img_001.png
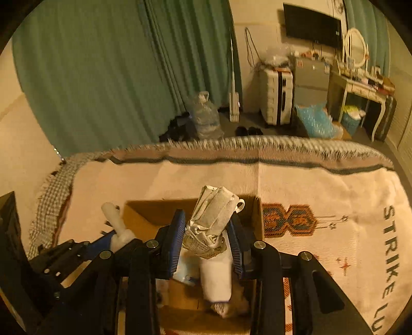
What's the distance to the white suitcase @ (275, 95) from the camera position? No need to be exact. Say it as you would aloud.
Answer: one thousand two hundred sixty-five millimetres
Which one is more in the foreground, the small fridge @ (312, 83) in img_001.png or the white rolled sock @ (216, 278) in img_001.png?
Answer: the white rolled sock
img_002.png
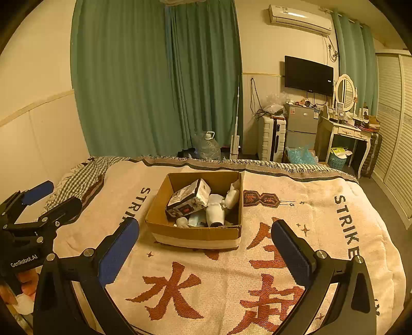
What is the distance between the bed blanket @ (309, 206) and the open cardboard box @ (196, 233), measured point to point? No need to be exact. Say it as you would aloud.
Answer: three hundred seventy millimetres
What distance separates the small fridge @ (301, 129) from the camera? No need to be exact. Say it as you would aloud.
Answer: one thousand five hundred twenty millimetres
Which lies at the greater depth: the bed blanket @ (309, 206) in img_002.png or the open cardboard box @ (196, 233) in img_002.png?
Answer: the bed blanket
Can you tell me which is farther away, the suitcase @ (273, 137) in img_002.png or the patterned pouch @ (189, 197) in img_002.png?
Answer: the suitcase
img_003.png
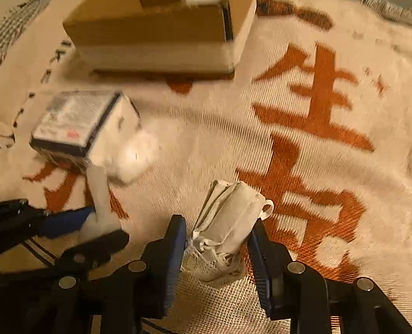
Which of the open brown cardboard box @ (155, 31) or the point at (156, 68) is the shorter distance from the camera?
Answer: the open brown cardboard box @ (155, 31)
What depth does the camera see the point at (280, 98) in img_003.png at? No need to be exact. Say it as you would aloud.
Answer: two hundred forty-seven millimetres
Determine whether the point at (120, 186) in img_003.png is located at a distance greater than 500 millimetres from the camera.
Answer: no
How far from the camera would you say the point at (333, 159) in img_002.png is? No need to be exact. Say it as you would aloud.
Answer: one thousand four hundred ninety-six millimetres
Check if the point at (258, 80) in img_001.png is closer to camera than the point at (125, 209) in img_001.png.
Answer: no
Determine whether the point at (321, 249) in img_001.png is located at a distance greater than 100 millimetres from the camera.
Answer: yes
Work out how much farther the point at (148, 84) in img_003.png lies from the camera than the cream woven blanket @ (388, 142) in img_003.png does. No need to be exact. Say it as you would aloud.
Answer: seventy-three millimetres
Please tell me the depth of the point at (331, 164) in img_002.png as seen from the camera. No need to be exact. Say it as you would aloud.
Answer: one thousand five hundred twenty-two millimetres
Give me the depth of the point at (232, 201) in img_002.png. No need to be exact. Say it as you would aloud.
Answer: four hundred two millimetres
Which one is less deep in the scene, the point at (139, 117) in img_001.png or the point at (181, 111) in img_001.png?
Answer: the point at (139, 117) in img_001.png
